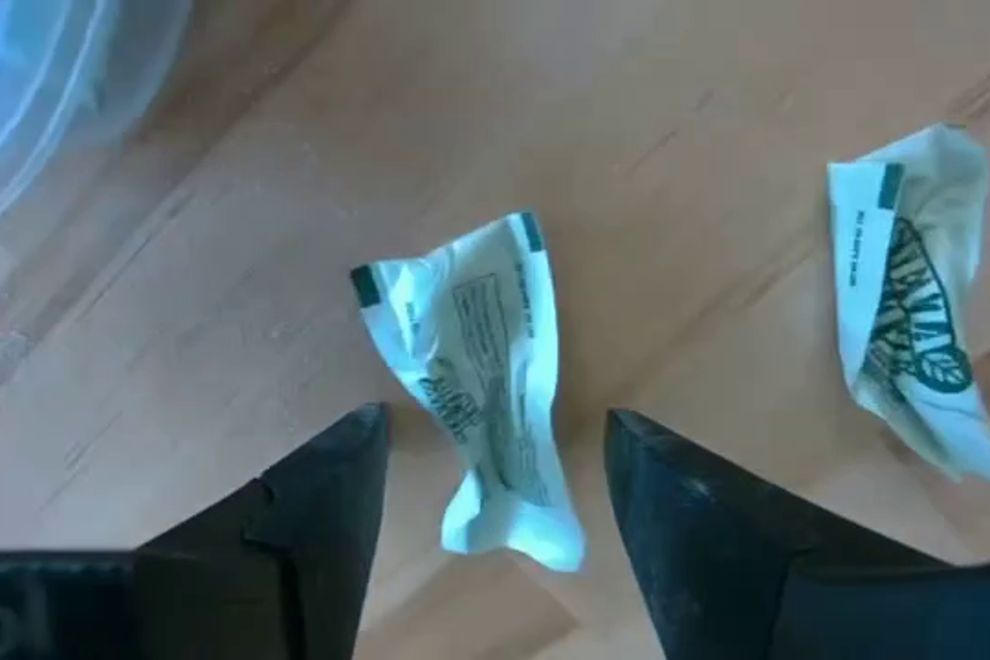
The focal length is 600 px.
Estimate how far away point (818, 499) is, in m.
0.118
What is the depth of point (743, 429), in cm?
11.3
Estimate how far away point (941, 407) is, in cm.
10.6
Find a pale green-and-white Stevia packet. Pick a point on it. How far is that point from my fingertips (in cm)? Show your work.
Where the fingertips would meet: pixel (504, 439), depth ≈ 11.0 cm
Pale green-and-white Stevia packet: pixel (483, 349), depth ≈ 9.8 cm
Ahead = object depth - fingertip depth = 9.8 - 11.0 = -1.2 cm
Right of the fingertips ≈ -0.5 cm
Down from the fingertips ≈ -1.7 cm
Straight-line distance = √(ahead² + right² + down²) = √((-1.2)² + (-0.5)² + (-1.7)²) = 2.1 cm
